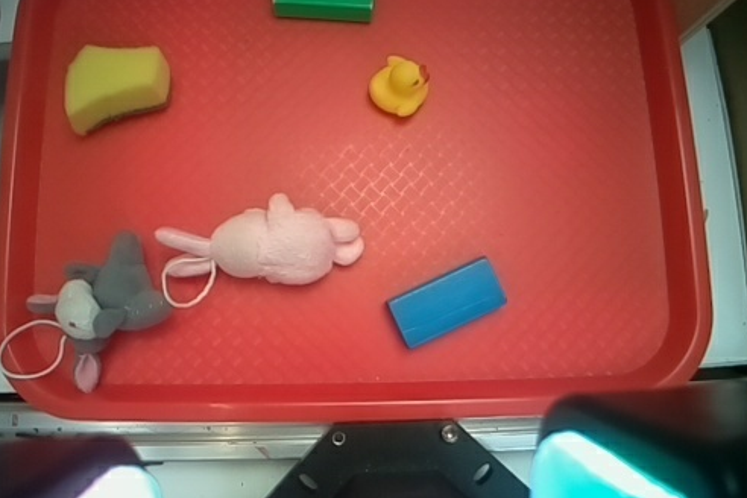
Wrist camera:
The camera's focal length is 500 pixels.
1. How wide is the green sponge where the fingers would close on it?
Options: 4.0 cm | 6.8 cm | 11.5 cm
4.0 cm
2. I'm curious how long the green sponge is.
Options: 5.9 cm | 8.5 cm
5.9 cm
3. Estimate the camera's range to the tray.
Options: 29.4 cm | 47.5 cm
29.4 cm
